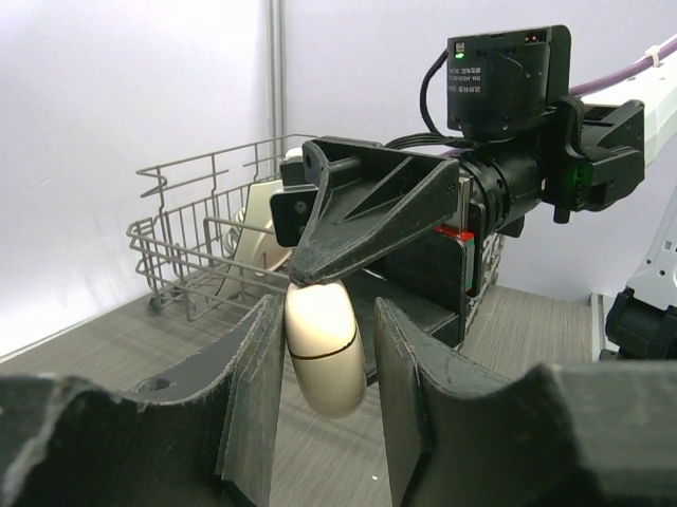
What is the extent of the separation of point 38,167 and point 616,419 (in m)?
0.723

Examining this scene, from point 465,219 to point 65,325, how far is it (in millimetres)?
696

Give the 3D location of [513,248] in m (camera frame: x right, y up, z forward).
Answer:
(0.349, 0.014, 0.831)

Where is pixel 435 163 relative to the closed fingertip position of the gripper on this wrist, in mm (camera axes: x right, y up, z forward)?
(44, 57, 25)

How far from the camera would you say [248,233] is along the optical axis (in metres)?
0.561

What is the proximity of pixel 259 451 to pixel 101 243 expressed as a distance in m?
0.704

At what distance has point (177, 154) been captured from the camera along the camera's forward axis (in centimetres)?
77.7

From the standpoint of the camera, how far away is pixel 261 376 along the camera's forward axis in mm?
99

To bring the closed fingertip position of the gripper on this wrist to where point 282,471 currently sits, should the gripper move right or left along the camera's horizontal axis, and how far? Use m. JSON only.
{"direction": "left", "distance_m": 0.053}

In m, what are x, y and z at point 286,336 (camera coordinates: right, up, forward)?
(-0.017, -0.026, 0.135)

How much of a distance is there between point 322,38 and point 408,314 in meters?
0.844

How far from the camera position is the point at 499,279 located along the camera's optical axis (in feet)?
2.827

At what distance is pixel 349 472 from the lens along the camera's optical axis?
16.34 inches

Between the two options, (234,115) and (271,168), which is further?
(271,168)

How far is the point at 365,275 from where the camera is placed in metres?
0.229

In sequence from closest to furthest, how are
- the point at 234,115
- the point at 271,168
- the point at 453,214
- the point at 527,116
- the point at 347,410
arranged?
the point at 347,410 < the point at 453,214 < the point at 527,116 < the point at 234,115 < the point at 271,168

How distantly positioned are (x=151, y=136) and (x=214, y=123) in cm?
14.9

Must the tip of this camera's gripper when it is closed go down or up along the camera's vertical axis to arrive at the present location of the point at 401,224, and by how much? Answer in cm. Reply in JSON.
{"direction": "up", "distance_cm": 3.0}

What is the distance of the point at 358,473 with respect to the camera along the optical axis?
414 mm

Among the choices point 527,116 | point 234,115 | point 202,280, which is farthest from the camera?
point 234,115

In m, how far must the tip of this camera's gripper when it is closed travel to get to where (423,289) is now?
0.079

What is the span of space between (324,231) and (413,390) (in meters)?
0.095

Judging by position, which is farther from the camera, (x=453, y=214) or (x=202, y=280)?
(x=202, y=280)

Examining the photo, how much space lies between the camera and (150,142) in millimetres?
724

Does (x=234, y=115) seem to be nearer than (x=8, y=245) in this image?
No

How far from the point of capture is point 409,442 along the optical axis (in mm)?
78

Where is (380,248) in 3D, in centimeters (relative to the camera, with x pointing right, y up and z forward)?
(1.5, 0.3, 15.5)
